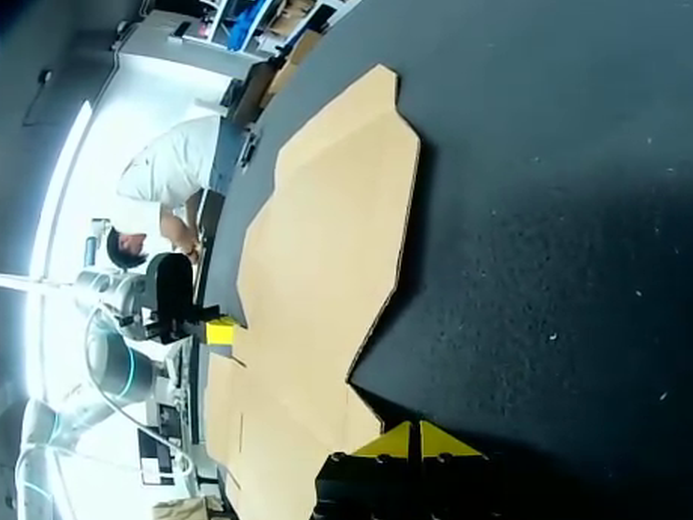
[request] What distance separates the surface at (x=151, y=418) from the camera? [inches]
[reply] 96.9 inches.
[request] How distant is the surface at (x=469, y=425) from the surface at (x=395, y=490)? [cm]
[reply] 3.2 centimeters.
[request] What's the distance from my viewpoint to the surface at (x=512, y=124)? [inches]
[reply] 3.6 inches.
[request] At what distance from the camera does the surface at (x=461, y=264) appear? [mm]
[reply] 97 millimeters.
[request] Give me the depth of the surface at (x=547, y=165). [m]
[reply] 0.076 meters.
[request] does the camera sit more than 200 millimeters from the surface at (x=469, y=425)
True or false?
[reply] False.
